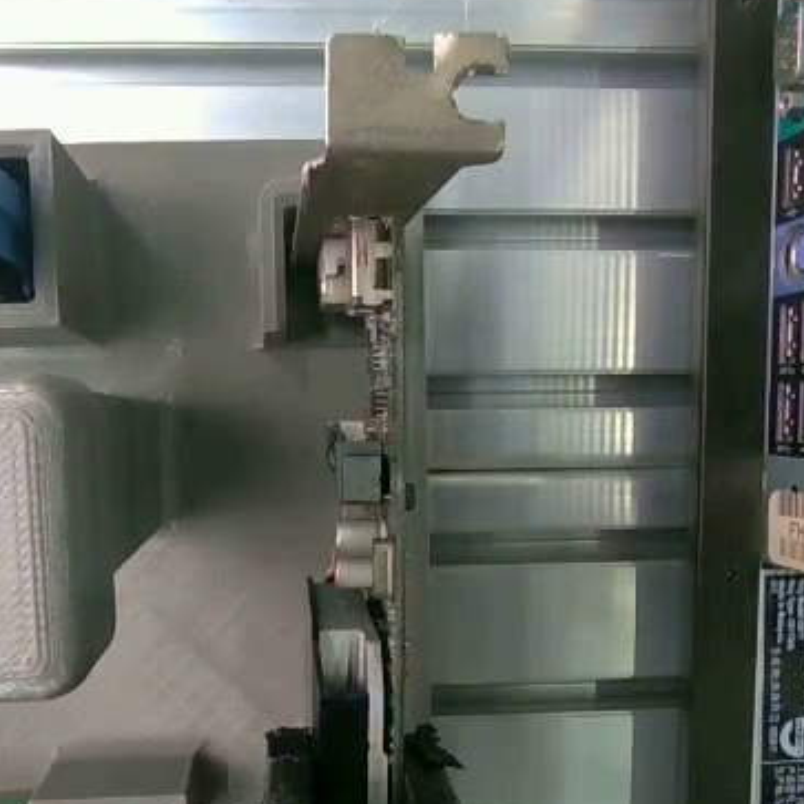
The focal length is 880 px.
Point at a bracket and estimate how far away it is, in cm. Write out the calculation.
Pixel: (388, 136)
Opposite edges: (326, 146), (503, 146)
Size in pixels = 503 − 326 = 177 px
Physical size ≈ 1.9 cm
Depth = focal length × physical size / size in pixels = 880 × 1.9 / 177 = 9.4 cm
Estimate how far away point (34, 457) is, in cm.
7.2
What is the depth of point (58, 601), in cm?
7.4
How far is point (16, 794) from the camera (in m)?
0.21
